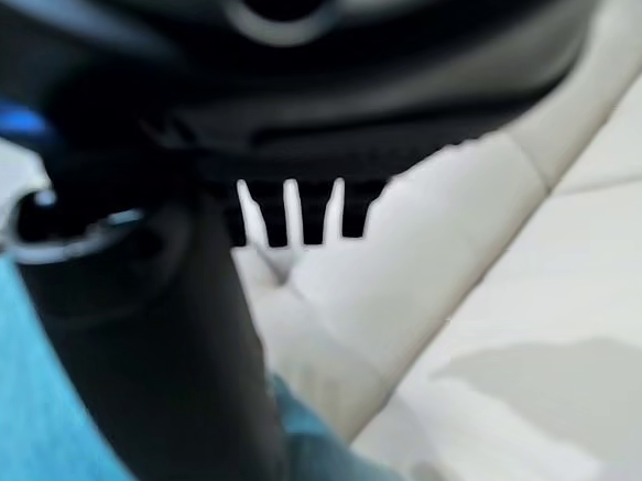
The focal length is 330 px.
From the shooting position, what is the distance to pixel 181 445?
0.073 metres

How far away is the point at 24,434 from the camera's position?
0.152 metres

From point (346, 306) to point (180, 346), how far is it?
13.81 inches

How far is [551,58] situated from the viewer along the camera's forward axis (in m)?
0.053

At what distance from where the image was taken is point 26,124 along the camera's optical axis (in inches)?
1.93

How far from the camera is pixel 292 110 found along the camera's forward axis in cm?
5.3

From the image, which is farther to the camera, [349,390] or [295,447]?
[349,390]

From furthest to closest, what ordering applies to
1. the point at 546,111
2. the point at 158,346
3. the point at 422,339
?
the point at 546,111 → the point at 422,339 → the point at 158,346

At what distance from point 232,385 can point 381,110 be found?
6.9cm

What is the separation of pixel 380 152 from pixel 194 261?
0.141ft

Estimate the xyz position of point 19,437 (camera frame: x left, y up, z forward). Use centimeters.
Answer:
(14.6, -9.5, 15.1)

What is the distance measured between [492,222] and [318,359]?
0.311 meters

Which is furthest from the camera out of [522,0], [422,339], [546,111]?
[546,111]

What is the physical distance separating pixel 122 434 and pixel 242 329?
0.105 ft

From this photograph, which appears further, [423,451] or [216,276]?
[423,451]

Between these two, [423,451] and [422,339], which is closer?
[423,451]

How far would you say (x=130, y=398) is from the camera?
64 mm

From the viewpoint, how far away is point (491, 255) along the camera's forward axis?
459 millimetres

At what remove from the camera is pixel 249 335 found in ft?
0.264

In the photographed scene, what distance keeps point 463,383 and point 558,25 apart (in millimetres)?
320

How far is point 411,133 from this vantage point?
64 mm

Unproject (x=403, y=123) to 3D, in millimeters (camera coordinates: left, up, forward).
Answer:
(-15, 21, 61)

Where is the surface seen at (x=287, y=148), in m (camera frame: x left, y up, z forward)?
(0.006, 0.017, 0.060)
